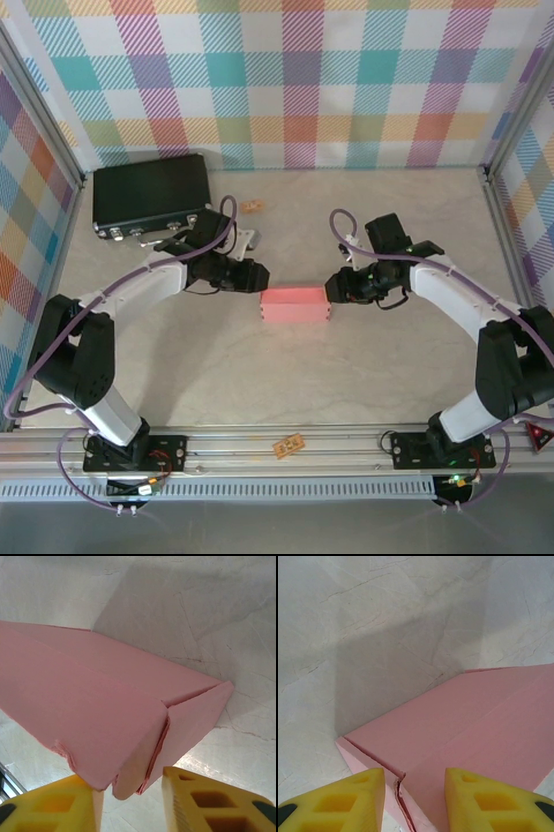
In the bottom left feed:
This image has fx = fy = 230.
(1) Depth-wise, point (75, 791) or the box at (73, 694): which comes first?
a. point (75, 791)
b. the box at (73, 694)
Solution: a
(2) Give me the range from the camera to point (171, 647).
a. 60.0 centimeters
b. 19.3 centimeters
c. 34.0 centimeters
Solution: b
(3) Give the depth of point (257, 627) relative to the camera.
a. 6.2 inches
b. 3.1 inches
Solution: a
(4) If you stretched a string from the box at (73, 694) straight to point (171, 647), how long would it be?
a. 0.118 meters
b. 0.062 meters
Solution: a
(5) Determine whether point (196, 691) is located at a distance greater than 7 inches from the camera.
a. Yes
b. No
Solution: b
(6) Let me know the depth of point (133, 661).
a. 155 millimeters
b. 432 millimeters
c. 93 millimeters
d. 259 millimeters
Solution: a
